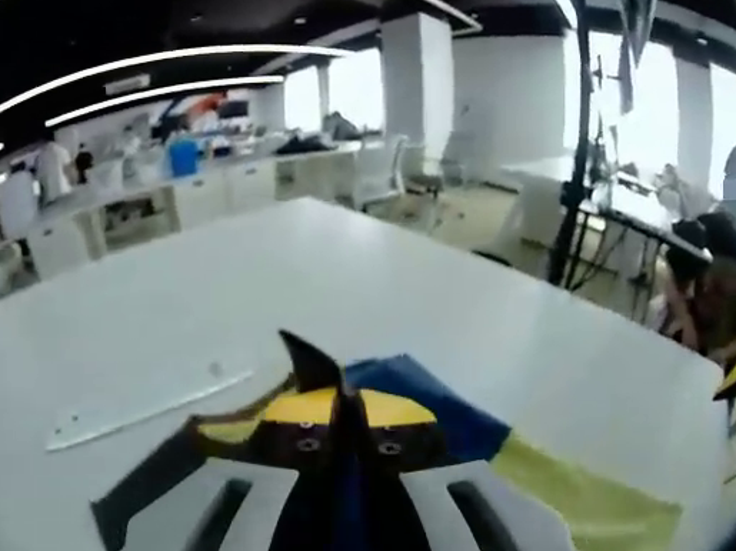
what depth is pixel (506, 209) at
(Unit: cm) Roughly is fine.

346 cm

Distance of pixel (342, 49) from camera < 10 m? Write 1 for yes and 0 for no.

1

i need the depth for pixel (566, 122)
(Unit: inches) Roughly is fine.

122 in

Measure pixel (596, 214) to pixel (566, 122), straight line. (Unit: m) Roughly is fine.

4.04 m

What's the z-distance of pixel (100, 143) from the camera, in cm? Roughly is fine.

383 cm

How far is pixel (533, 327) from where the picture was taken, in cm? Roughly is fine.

37 cm

